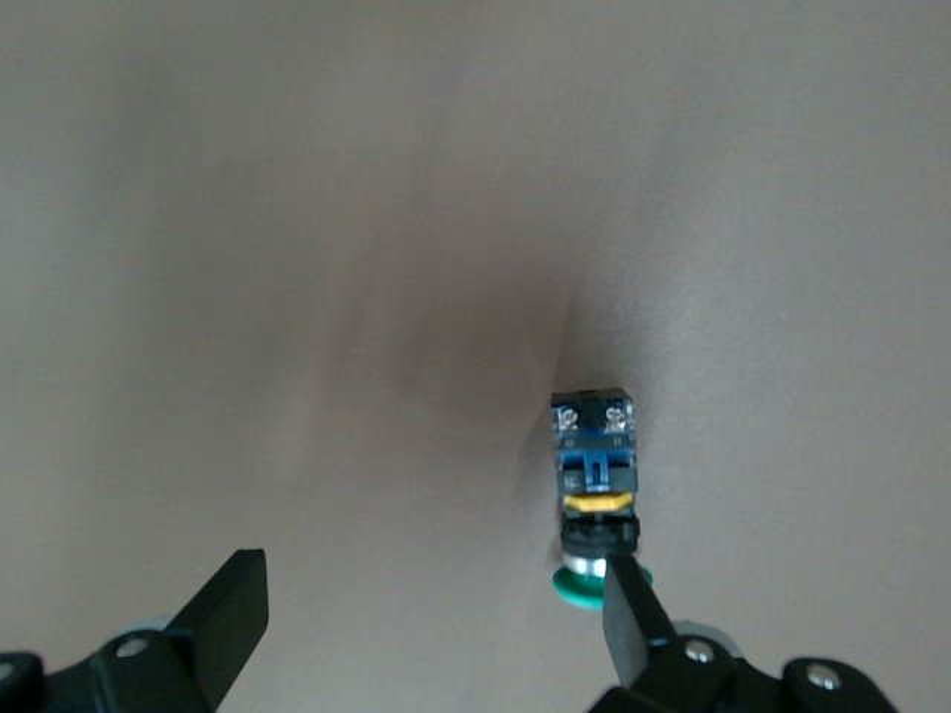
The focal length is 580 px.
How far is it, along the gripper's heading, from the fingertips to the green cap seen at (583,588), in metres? 0.05 m.
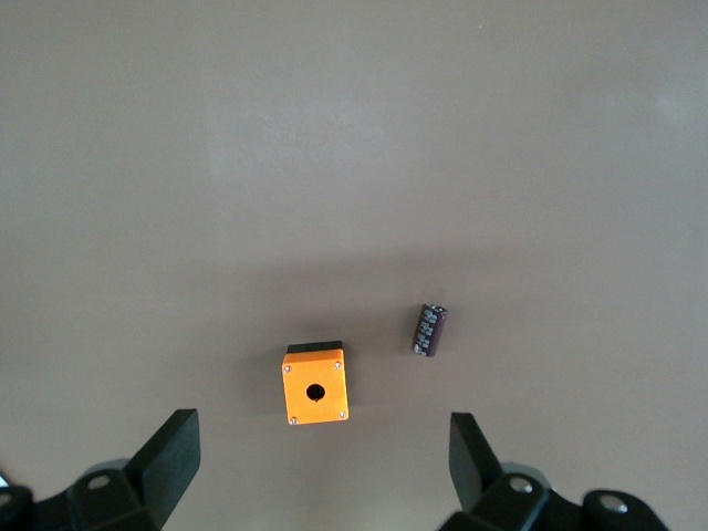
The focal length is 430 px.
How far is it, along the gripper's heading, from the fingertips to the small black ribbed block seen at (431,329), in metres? 0.36 m.
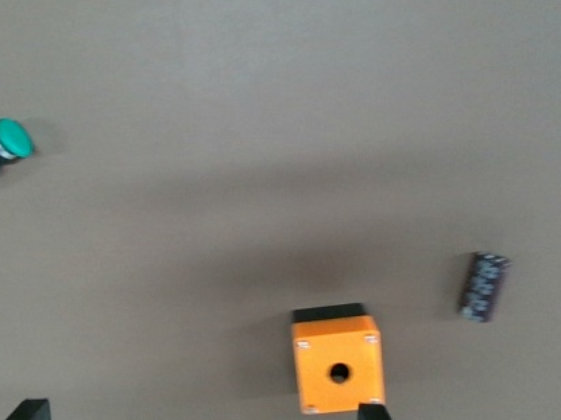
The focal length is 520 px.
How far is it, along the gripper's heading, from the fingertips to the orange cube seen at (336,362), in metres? 0.29 m.
